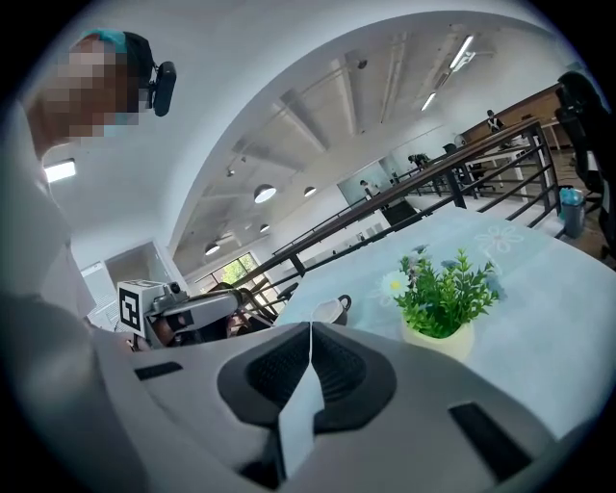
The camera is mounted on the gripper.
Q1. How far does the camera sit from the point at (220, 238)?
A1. roughly 15.7ft

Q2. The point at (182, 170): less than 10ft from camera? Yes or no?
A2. yes

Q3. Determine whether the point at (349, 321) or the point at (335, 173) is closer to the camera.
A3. the point at (349, 321)

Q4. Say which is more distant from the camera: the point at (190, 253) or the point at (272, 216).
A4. the point at (272, 216)

